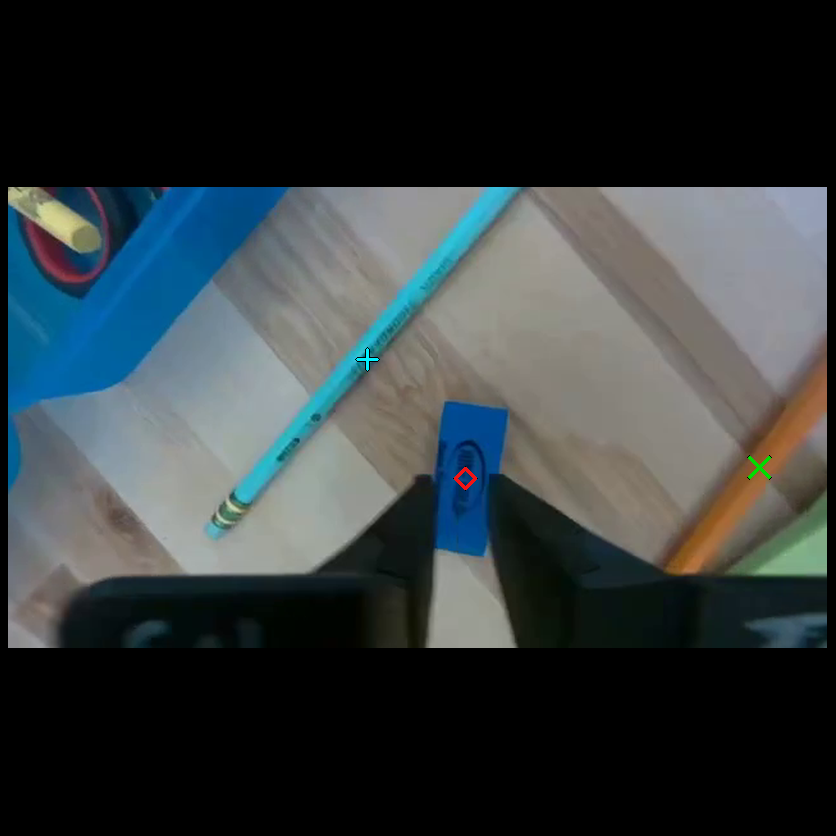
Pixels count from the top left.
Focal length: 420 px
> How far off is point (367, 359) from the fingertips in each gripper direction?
The move is 28 mm to the left, 28 mm up and 36 mm forward.
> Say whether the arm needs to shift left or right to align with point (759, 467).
Right!
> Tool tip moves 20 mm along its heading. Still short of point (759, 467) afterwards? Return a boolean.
False
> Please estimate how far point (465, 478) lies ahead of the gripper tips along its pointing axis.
Approximately 15 mm.
